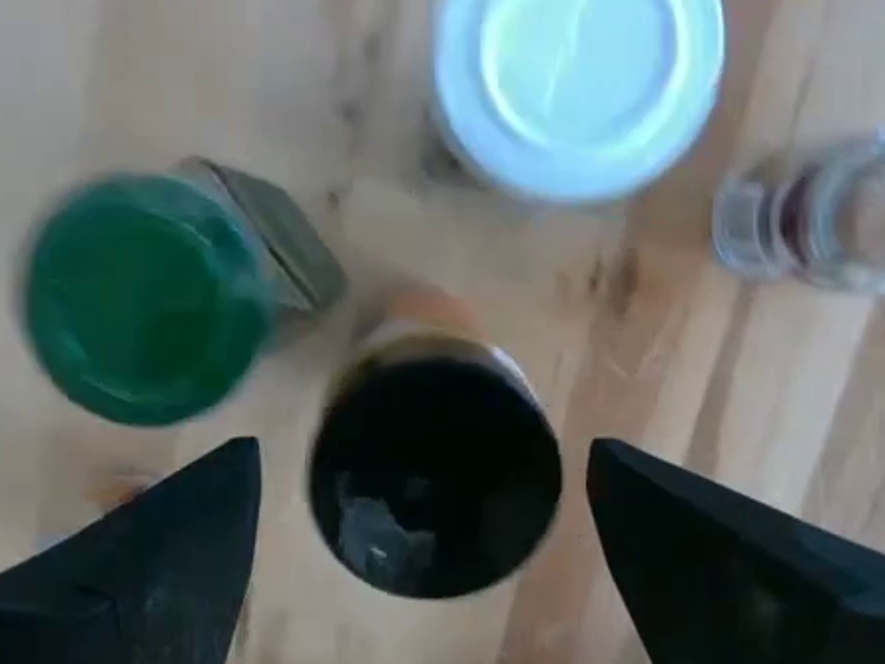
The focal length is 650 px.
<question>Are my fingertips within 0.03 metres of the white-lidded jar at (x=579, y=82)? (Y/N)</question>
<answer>N.</answer>
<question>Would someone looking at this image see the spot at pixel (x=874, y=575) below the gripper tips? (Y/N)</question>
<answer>Y.</answer>
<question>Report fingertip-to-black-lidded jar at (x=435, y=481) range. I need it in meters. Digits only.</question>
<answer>0.003</answer>
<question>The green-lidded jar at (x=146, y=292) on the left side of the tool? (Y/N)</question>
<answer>Y.</answer>
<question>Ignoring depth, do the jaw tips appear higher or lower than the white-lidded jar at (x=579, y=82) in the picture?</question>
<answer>Lower.</answer>
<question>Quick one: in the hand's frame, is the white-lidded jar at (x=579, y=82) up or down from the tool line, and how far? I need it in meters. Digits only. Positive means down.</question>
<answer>-0.060</answer>
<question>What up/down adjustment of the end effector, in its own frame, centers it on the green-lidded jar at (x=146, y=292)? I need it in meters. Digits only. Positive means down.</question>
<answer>-0.027</answer>
